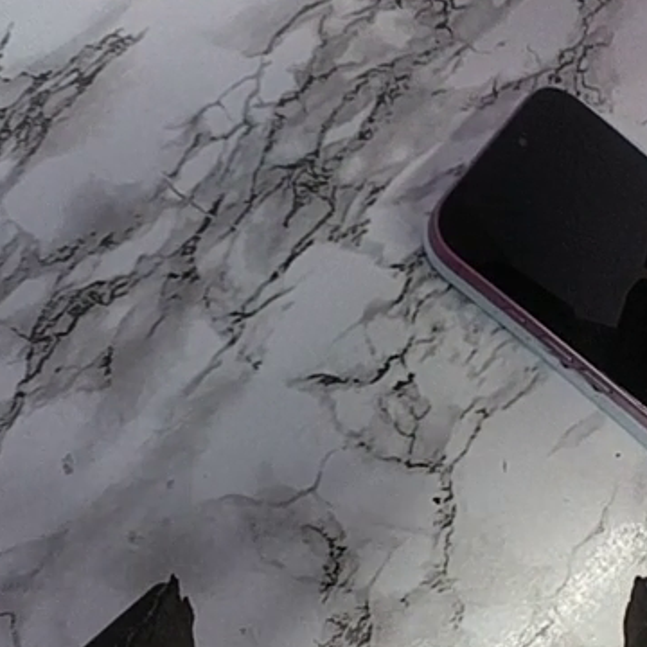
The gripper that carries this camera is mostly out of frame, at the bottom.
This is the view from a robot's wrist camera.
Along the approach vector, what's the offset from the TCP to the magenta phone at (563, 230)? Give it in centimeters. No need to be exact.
9 centimeters
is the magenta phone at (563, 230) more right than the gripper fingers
yes
